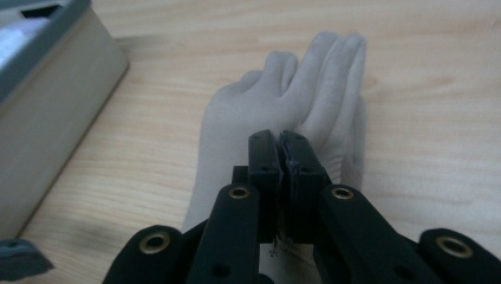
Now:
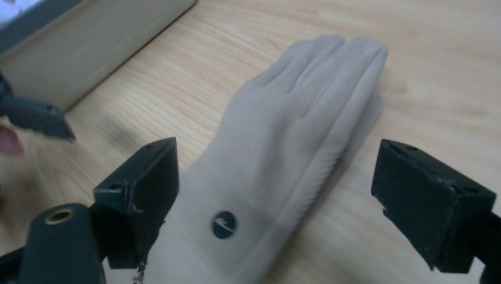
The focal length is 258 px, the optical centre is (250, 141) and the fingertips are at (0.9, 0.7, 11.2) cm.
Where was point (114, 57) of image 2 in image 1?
[57, 154]
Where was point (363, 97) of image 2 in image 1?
[356, 90]
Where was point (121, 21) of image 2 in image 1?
[54, 113]
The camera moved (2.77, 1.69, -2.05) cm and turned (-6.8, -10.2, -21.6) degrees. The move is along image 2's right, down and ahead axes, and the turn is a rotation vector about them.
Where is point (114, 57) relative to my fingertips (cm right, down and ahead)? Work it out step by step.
Match in image 1: (57, 154)
Lens distortion: small
Corrected for the turn = (57, 154) rotated by (6.8, 10.2, 21.6) degrees = (131, 67)
Parallax in x = 131 - 114 = 17 px
Pixels from centre = 131 - 250 = -119 px
Depth = (focal length × move right - pixels from centre × move ahead) / parallax = (258 × 2.77 - (-119) × (-2.05)) / 17 = (714.66 - 243.95) / 17 = 470.71 / 17 = 27.7 cm
Right of the camera ≈ -14.8 cm
Down from the camera ≈ -9.1 cm
From the fingertips = (right, down, depth) - fingertips = (-14.8, -9.1, 27.7) - (0.9, 0.7, 11.2) = (-15.7, -9.8, 16.5) cm
Between the fingers? no
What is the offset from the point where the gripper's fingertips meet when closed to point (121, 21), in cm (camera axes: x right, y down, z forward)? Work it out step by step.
Match in image 1: (54, 113)
Lens distortion: small
Corrected for the turn = (54, 113) rotated by (6.8, 10.2, 21.6) degrees = (139, 29)
Parallax in x = 139 - 121 = 18 px
Pixels from centre = 139 - 250 = -111 px
Depth = (focal length × move right - pixels from centre × move ahead) / parallax = (258 × 2.77 - (-111) × (-2.05)) / 18 = (714.66 - 227.55) / 18 = 487.11 / 18 = 27.1 cm
Right of the camera ≈ -13.7 cm
Down from the camera ≈ -12.7 cm
From the fingertips = (right, down, depth) - fingertips = (-13.7, -12.7, 27.1) - (0.9, 0.7, 11.2) = (-14.6, -13.4, 15.9) cm
Between the fingers? no
